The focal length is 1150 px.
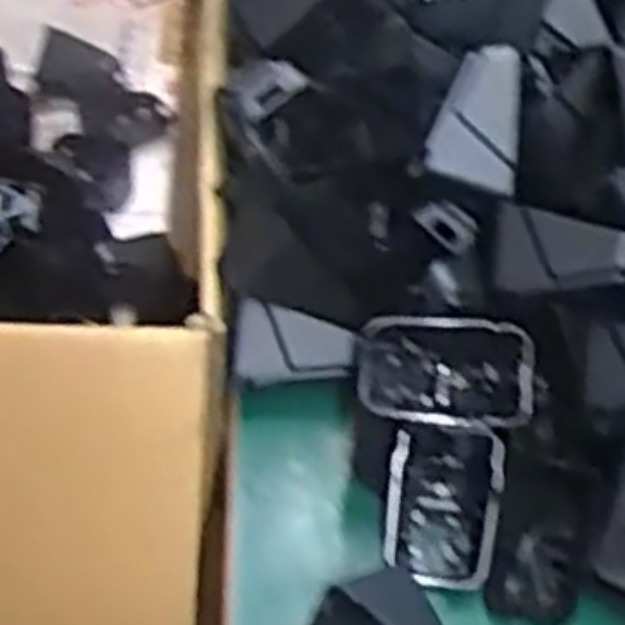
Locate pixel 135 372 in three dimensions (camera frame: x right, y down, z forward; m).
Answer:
(-0.078, 0.027, 0.505)

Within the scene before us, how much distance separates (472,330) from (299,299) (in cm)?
8.3

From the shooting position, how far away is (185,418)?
50.8cm

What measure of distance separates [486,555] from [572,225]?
0.149 meters

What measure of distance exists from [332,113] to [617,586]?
0.817 ft

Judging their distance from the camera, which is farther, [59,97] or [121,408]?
[59,97]

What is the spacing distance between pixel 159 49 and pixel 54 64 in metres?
0.106

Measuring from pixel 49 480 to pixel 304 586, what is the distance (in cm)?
12.6

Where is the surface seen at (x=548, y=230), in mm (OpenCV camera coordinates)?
(102, -35, 502)

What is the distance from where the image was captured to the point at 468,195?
1.749 feet

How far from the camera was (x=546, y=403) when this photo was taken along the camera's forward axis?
1.751 ft

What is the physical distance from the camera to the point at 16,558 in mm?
526

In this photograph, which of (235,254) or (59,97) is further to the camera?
(59,97)

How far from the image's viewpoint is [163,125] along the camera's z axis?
0.883 m

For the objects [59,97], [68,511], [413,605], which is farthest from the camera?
[59,97]

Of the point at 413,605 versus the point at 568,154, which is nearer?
the point at 413,605

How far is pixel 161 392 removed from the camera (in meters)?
0.507

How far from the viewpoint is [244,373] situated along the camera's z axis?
542 millimetres

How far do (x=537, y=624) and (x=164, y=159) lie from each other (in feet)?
1.599

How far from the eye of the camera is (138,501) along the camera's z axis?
1.704 ft

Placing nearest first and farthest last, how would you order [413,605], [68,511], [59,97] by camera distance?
[413,605], [68,511], [59,97]

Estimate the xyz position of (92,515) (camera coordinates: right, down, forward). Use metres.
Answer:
(-0.102, 0.094, 0.522)

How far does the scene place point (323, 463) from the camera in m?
0.549
